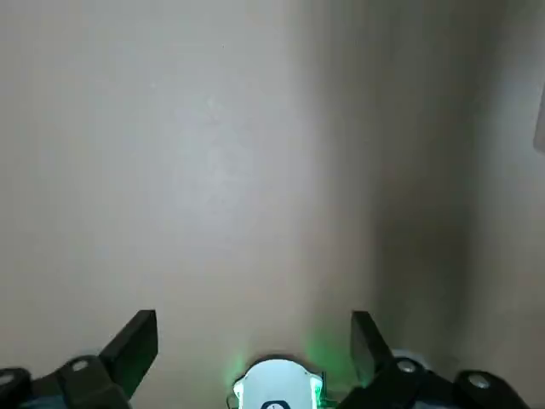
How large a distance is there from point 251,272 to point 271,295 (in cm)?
6.2

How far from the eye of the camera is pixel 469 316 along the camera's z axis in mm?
637

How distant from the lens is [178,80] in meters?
0.471

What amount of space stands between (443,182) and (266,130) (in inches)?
11.64

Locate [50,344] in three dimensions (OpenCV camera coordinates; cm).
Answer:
(-45.7, 27.8, 67.0)

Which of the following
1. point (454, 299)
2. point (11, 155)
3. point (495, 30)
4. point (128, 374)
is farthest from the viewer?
point (454, 299)

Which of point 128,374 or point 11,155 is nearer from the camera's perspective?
point 128,374

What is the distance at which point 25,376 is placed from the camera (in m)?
0.098

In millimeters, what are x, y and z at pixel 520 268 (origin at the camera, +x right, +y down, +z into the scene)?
(449, 109, 595)

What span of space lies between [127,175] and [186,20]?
24.8cm

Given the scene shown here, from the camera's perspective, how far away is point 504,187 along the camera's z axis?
53.3 centimetres

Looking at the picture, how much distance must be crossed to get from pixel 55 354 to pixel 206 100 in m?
0.614

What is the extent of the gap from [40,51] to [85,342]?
54.0 centimetres

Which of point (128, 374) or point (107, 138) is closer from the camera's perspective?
point (128, 374)

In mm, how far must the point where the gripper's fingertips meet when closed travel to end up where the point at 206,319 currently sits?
527

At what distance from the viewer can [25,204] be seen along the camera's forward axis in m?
0.547

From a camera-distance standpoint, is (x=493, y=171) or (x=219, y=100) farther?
(x=493, y=171)

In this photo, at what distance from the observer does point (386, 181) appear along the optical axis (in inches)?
20.89

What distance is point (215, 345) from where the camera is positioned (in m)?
0.669

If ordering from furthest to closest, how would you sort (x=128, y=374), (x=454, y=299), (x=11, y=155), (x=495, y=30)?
1. (x=454, y=299)
2. (x=11, y=155)
3. (x=495, y=30)
4. (x=128, y=374)

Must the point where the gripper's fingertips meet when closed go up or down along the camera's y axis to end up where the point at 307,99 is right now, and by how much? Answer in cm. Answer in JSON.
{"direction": "up", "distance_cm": 21.1}

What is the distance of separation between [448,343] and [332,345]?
235 mm

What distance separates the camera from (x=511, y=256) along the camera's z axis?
0.585 meters

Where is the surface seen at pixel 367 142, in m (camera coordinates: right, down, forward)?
(0.143, -0.102, 0.506)

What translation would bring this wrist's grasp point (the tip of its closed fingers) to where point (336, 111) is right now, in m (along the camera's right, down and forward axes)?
(0.101, -0.195, 0.331)

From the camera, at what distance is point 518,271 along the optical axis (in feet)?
1.957

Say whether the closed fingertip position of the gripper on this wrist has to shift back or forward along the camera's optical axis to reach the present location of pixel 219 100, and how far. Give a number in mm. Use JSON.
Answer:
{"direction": "forward", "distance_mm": 326}
